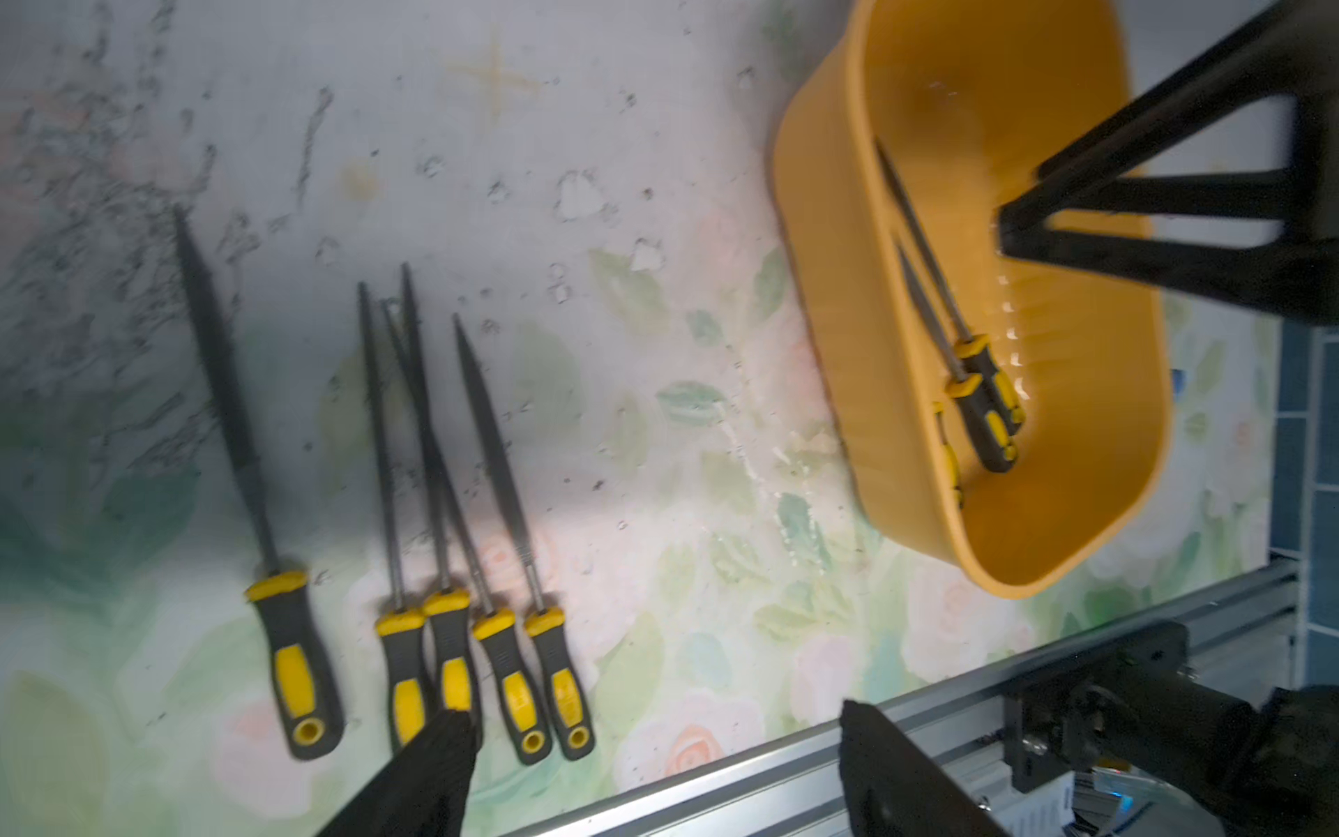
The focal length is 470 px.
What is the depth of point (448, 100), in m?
0.17
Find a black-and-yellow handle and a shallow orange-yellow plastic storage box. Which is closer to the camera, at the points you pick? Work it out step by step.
Black-and-yellow handle: at (300, 664), depth: about 15.8 cm
Shallow orange-yellow plastic storage box: at (973, 82), depth: about 24.1 cm
Compare the depths: 15.8 < 24.1
Closer: black-and-yellow handle
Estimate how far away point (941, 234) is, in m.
0.26
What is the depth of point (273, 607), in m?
0.16
